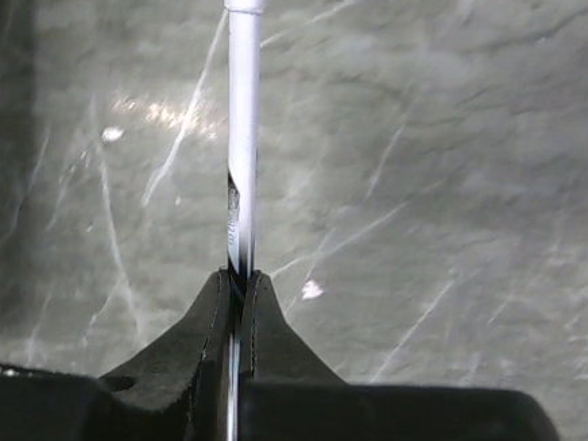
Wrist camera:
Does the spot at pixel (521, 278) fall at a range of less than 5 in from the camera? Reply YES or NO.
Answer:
NO
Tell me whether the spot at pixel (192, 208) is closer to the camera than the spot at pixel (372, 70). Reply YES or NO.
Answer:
NO
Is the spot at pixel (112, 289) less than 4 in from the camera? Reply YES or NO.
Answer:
NO
